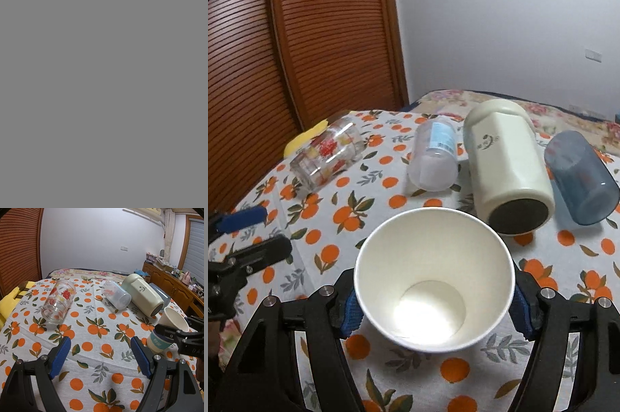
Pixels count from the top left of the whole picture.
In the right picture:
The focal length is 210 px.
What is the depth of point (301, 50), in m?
0.55
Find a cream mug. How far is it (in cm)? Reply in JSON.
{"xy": [505, 167], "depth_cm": 15.8}
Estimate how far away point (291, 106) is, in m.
0.64
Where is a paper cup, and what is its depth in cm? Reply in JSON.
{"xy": [434, 282], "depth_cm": 13.6}
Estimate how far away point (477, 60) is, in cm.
169.7
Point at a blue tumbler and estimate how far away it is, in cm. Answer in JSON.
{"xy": [580, 177], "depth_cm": 17.3}
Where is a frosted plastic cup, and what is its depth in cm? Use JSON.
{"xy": [434, 164], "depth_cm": 21.7}
